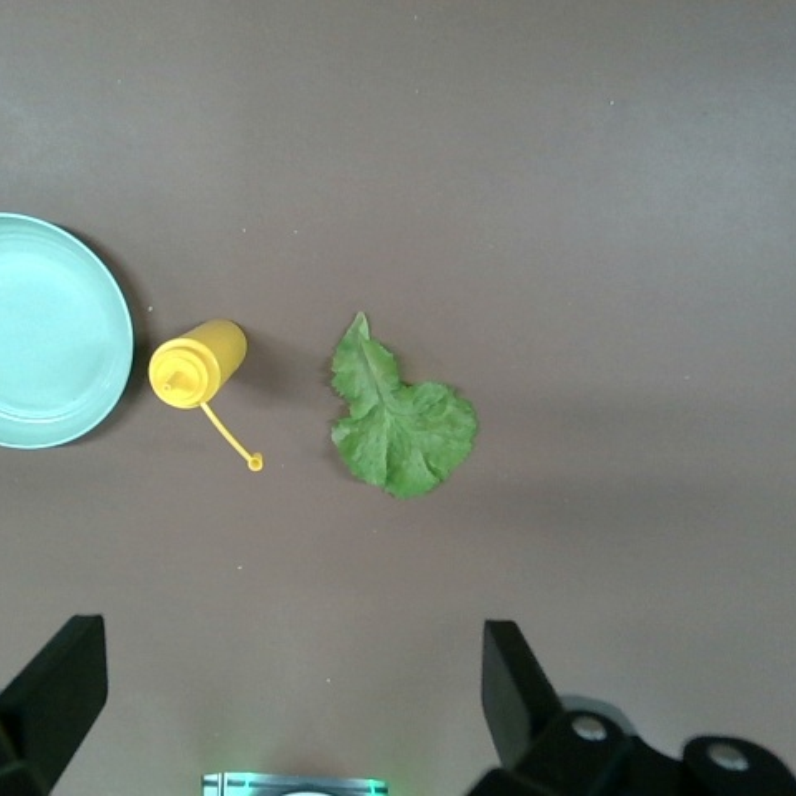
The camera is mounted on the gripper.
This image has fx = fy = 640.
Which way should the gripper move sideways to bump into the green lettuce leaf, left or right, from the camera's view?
Right
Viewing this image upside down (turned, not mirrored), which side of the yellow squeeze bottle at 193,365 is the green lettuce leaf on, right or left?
Left
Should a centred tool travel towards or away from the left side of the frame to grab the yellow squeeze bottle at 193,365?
Towards
